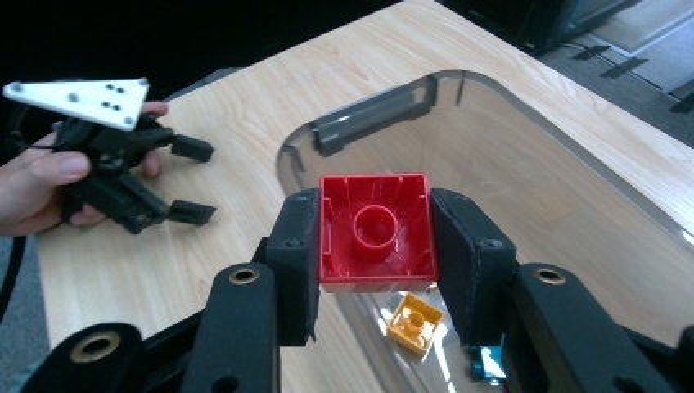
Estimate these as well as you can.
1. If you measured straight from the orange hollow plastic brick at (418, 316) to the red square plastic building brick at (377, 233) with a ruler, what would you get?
183 millimeters
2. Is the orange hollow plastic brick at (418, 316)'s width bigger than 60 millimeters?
Nope
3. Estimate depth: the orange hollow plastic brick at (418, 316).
266 millimeters
